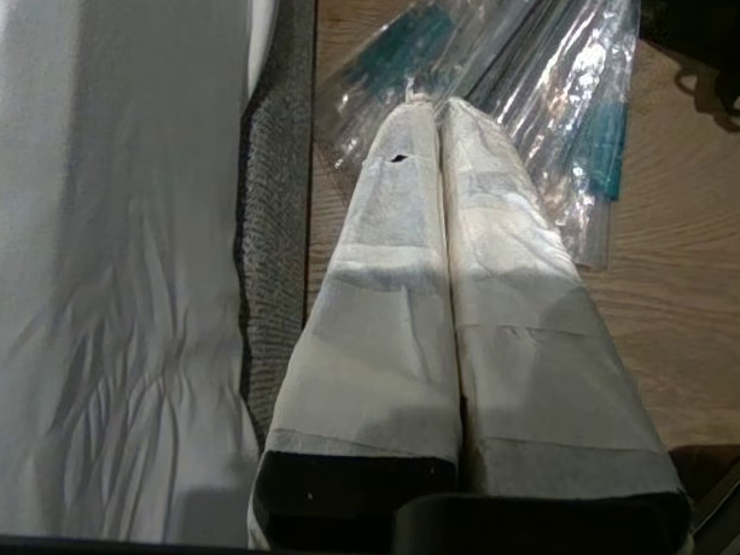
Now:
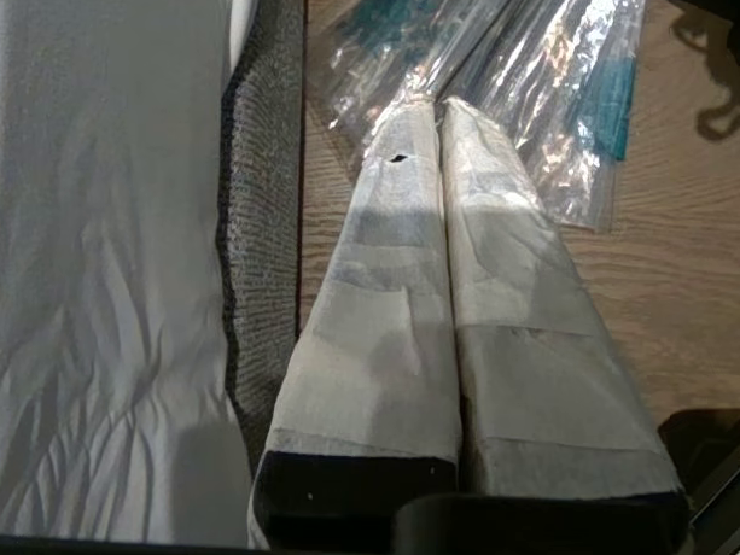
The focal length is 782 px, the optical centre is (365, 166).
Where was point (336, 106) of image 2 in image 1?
[341, 146]
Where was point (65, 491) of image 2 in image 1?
[109, 431]
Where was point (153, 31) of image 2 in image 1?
[191, 42]
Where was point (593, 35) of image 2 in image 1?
[585, 79]
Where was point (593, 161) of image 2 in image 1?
[588, 200]
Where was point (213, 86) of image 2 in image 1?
[233, 106]
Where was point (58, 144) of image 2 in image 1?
[115, 121]
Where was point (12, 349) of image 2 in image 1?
[75, 285]
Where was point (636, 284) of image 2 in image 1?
[633, 319]
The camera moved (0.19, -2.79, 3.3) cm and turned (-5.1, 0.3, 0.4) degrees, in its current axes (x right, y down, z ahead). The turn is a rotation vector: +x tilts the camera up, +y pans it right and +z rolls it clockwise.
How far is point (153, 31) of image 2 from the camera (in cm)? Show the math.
Same point in image 1: (191, 42)
Lens distortion: small
Corrected for the turn = (191, 42) rotated by (5.1, -0.3, -0.4) degrees = (182, -29)
Parallax in y = -29 − 31 = -60 px
Pixels from centre = -29 − 166 = -195 px
Depth = (focal length × move down − pixels from centre × move ahead) / parallax = (782 × (-2.79) − (-195) × 3.3) / (-60) = (-2181.78 − (-643.5)) / (-60) = -1538.28 / (-60) = 25.6 cm
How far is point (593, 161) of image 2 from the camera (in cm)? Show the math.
Same point in image 1: (588, 200)
Lens distortion: small
Corrected for the turn = (588, 200) rotated by (5.1, -0.3, -0.4) degrees = (584, 129)
Parallax in y = 129 − 161 = -32 px
Pixels from centre = 129 − 166 = -37 px
Depth = (focal length × move down − pixels from centre × move ahead) / parallax = (782 × (-2.79) − (-37) × 3.3) / (-32) = (-2181.78 − (-122.1)) / (-32) = -2059.68 / (-32) = 64.4 cm
